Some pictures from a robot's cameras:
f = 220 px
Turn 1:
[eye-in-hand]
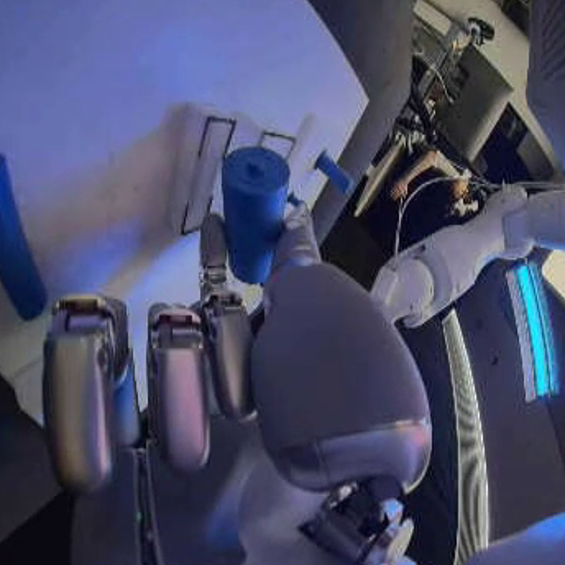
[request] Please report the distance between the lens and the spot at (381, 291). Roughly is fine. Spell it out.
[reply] thirty-four centimetres
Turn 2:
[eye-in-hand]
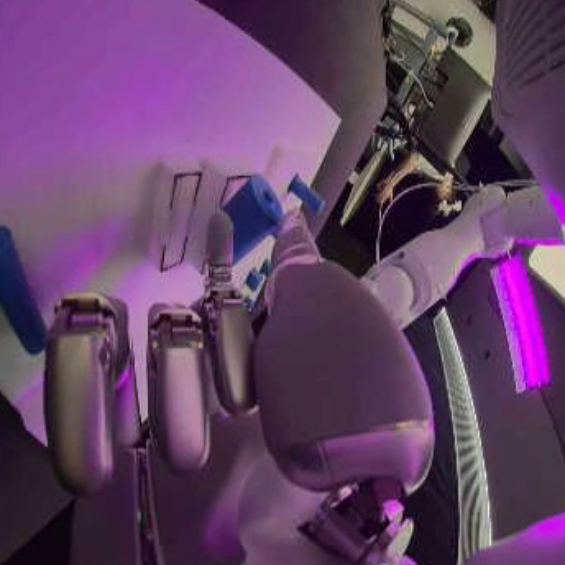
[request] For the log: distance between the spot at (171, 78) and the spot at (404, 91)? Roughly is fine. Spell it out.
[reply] one hundred fifty-one centimetres
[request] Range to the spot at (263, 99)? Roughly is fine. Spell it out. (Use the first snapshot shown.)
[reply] eleven centimetres
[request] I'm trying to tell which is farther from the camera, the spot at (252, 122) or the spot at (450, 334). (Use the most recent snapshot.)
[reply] the spot at (450, 334)
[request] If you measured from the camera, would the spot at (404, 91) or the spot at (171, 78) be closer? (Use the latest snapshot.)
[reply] the spot at (171, 78)
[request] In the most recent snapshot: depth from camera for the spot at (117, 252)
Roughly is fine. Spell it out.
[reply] ten centimetres
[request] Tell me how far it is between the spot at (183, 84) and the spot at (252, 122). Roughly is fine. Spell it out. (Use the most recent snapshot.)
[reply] six centimetres
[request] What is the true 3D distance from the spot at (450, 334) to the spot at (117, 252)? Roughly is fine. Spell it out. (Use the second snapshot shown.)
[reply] three hundred sixty-one centimetres
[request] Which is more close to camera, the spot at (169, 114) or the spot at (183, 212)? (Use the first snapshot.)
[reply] the spot at (169, 114)
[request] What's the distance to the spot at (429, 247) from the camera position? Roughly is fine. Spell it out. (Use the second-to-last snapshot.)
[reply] thirty-five centimetres
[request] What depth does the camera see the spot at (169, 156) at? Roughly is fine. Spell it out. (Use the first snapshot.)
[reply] nine centimetres
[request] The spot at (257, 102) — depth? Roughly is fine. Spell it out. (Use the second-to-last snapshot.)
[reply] eleven centimetres
